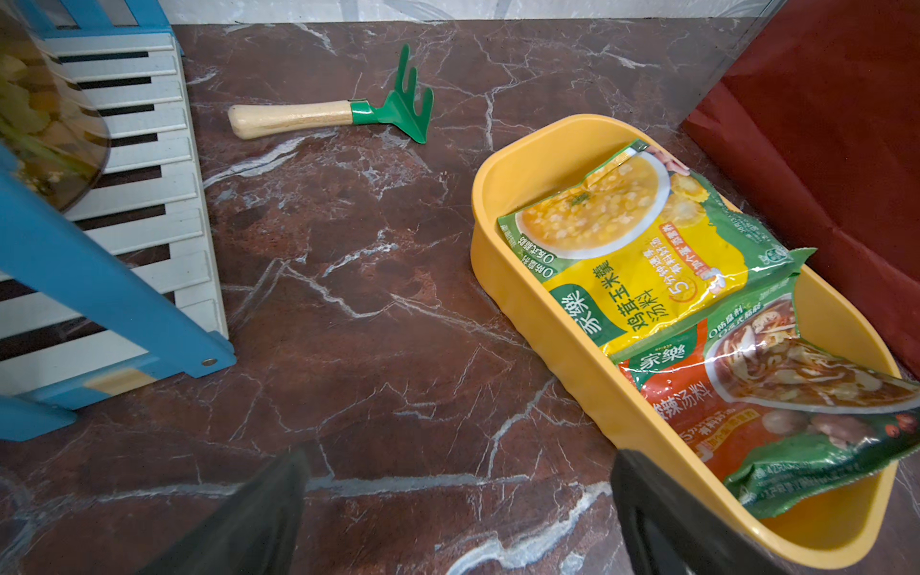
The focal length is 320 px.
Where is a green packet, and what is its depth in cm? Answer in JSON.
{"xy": [637, 248], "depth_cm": 19.5}
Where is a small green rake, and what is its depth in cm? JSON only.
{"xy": [254, 120], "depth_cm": 23.9}
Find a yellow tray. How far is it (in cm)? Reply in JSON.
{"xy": [825, 532], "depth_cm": 13.8}
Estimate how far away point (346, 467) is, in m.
0.17
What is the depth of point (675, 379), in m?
0.21
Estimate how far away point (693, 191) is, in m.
0.20
